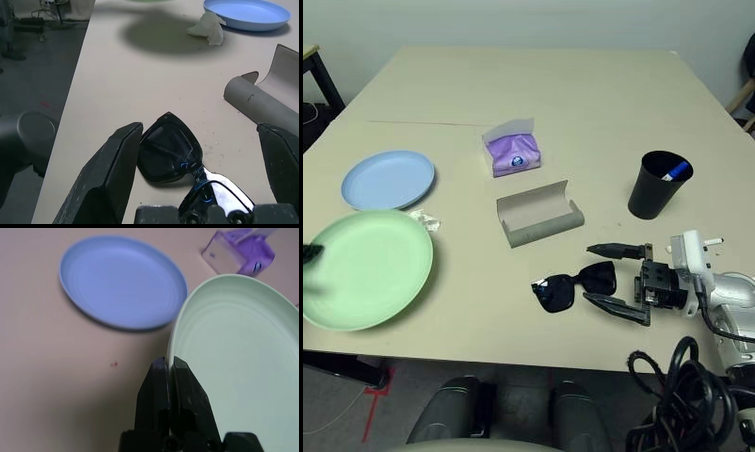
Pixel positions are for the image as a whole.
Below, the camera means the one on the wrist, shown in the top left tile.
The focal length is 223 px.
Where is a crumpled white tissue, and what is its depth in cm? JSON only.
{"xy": [206, 25], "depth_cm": 38.1}
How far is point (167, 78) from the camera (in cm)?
28.7
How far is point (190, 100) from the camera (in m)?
0.255
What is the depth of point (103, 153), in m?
0.093
